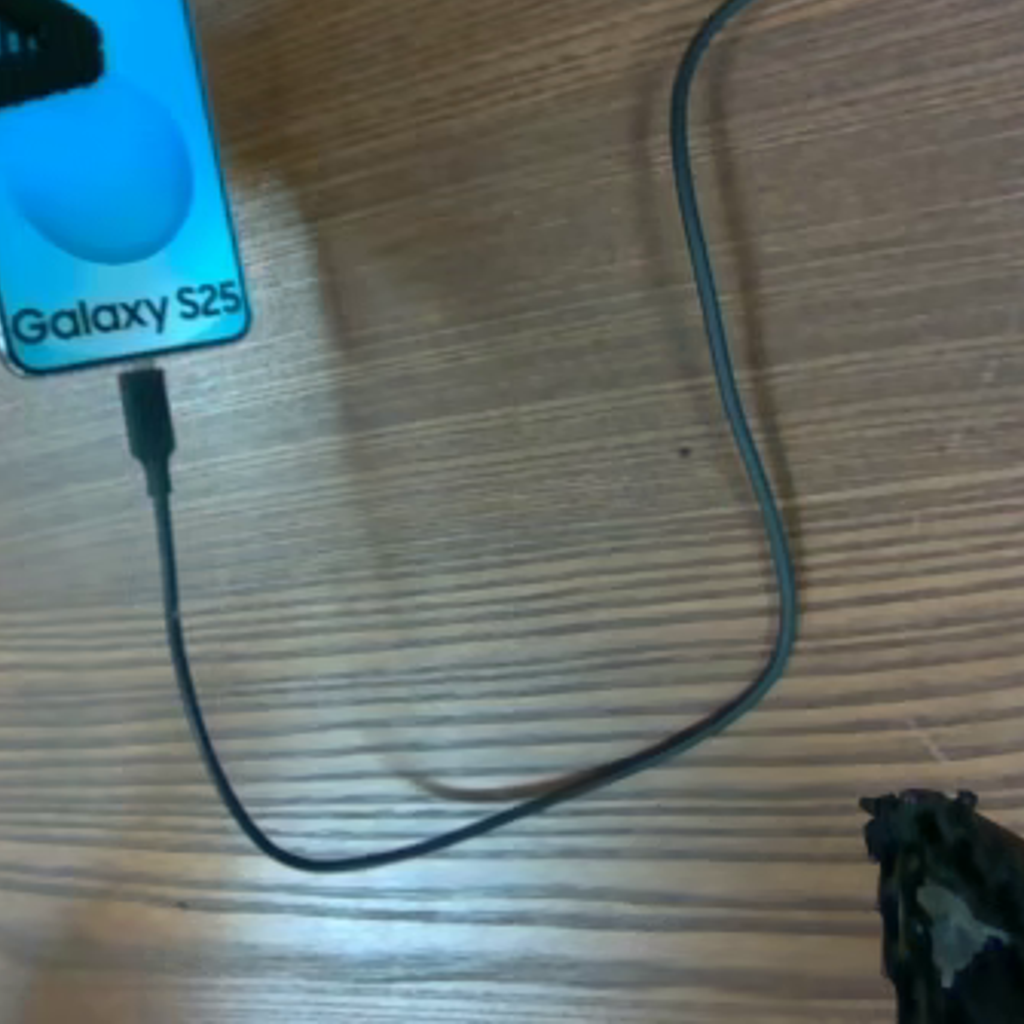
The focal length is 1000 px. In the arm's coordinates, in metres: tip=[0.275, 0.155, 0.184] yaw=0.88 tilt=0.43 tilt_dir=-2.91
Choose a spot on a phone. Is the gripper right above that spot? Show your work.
Phone: pixel (93, 181)
Going straight down, the gripper lands at: (649, 482)
Offset right in the picture ≈ -0.138 m
Offset up in the picture ≈ 0.079 m
Picture right, in the arm's axes = (cos(yaw), sin(yaw)) = (cos(0.88), sin(0.88)) = (0.637, 0.771)
Picture up, in the arm's axes = (-sin(yaw), cos(yaw)) = (-0.771, 0.637)
Move = offset right × picture right + offset up × picture up = -0.138 × (0.637, 0.771) + 0.079 × (-0.771, 0.637) = (-0.149, -0.056) m
Goal = tip + move = (0.275, 0.155) + (-0.149, -0.056) = (0.126, 0.099) m
Distance to move = √((-0.149)² + (-0.056)²) = 0.159 m
Lined up (within 0.02 m)? 0.159 ≥ 0.02, so no
